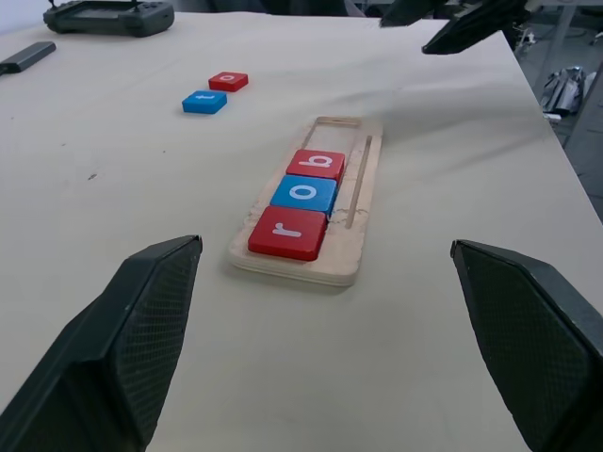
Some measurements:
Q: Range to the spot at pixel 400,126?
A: around 29.2cm
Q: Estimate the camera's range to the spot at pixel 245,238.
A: around 18.2cm
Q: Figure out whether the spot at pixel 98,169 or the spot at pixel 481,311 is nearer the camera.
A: the spot at pixel 481,311
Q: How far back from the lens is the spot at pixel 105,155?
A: around 26.5cm
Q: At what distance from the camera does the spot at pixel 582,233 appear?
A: around 19.1cm
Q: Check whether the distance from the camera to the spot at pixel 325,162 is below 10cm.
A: no
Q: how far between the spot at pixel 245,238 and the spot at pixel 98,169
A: around 13.8cm
